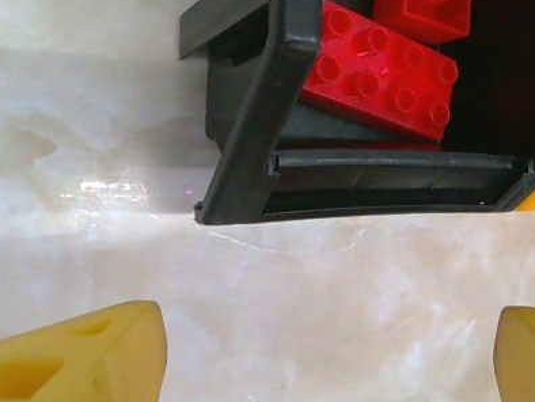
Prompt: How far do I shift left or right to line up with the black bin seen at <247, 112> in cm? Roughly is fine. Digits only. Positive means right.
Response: -2

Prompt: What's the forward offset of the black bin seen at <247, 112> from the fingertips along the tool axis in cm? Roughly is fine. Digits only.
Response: 4

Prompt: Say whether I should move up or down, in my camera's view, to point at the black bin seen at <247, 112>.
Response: up

